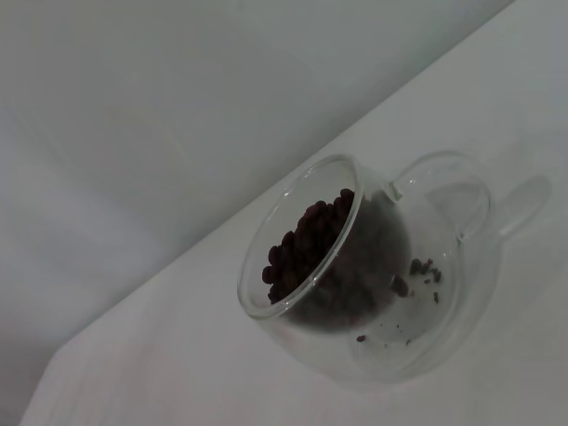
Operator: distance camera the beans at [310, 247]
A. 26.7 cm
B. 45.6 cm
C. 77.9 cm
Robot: A
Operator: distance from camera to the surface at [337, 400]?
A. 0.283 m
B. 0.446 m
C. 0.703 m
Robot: A
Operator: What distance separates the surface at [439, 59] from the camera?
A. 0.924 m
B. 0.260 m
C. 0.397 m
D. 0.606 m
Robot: C
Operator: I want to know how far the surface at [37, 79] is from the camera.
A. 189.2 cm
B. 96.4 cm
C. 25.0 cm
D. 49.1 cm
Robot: D
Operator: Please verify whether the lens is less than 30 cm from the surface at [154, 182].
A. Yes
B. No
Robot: B
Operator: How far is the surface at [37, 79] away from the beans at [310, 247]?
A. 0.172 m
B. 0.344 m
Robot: B
